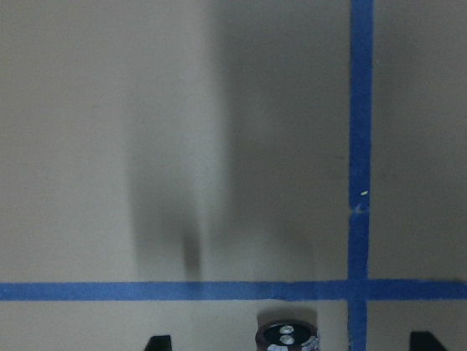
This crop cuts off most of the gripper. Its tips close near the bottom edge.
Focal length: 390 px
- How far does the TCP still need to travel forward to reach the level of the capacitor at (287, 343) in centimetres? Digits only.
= 2.0
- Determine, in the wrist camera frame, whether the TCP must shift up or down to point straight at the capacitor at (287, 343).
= down
